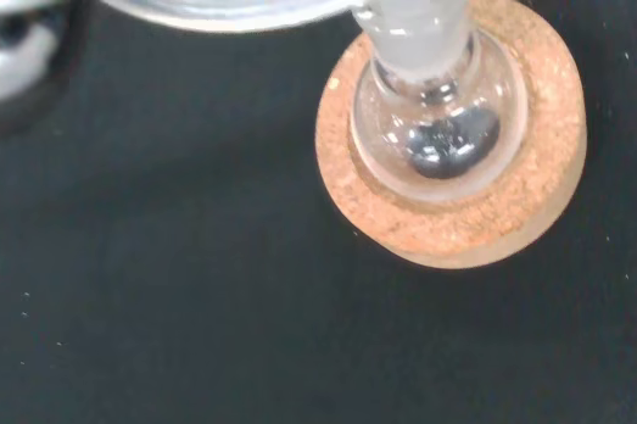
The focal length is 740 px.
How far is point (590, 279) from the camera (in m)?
0.226
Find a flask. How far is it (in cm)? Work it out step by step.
Pixel: (432, 115)
Endpoints: (353, 102), (526, 102)
Size in the image = 526 - 353 = 173 px
Physical size ~ 4.9 cm
Distance = focal length * physical size / size in the image = 740 * 4.9 / 173 = 21.0 cm
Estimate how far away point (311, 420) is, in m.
0.252
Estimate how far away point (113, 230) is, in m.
0.293
